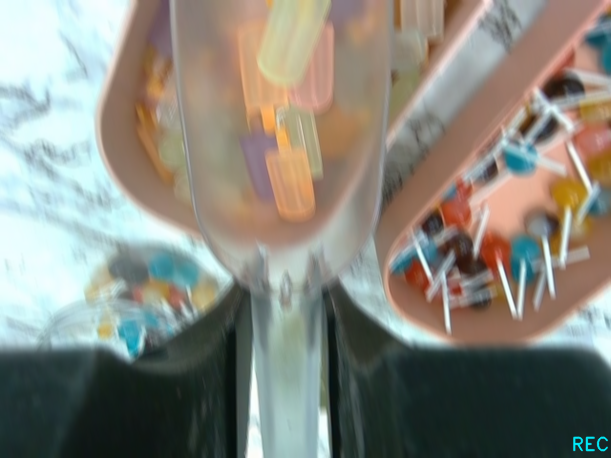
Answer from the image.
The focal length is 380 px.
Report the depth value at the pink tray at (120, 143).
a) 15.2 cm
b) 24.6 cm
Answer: a) 15.2 cm
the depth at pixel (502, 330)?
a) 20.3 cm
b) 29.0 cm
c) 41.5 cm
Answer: a) 20.3 cm
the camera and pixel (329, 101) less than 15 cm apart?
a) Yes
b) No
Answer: a) Yes
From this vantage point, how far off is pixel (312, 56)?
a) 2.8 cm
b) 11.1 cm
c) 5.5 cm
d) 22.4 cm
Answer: b) 11.1 cm
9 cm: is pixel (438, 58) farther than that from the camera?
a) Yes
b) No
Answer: a) Yes
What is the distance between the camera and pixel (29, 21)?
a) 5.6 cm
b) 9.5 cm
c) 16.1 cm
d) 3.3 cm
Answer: c) 16.1 cm
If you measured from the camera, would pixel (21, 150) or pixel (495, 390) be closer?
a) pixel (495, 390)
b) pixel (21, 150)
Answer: a) pixel (495, 390)
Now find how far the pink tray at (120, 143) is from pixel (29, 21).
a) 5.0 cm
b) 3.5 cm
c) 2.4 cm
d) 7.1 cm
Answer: d) 7.1 cm
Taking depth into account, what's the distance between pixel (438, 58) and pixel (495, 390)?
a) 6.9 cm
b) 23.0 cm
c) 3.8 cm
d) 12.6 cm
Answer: d) 12.6 cm
